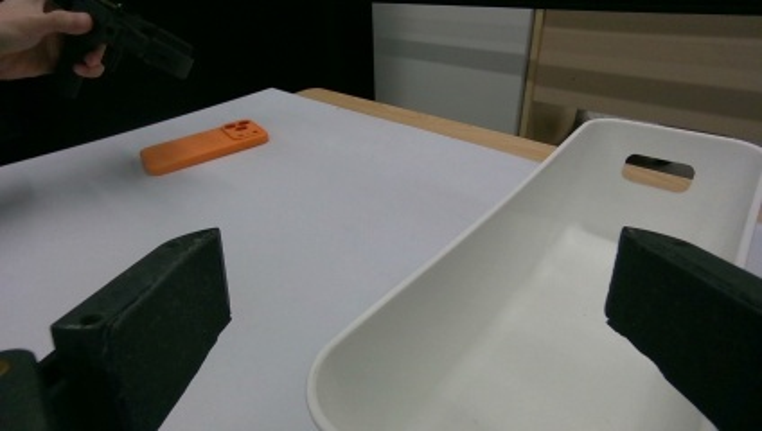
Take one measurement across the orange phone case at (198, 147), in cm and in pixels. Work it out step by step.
Real size ≈ 14.7 cm
Opposite edges: (142, 164), (261, 129)
Size in pixels = sqrt((261 - 142)^2 + (164 - 129)^2) = 124 px
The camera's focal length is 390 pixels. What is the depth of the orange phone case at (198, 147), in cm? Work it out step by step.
Distance from the camera = focal length * real size / size in pixels = 390 * 14.7 / 124 = 46.2 cm
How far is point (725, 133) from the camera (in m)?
1.117
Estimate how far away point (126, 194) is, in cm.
41.7
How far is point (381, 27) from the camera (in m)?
1.711
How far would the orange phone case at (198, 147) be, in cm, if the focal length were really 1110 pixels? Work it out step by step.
Distance from the camera = focal length * real size / size in pixels = 1110 * 14.7 / 124 = 131.6 cm
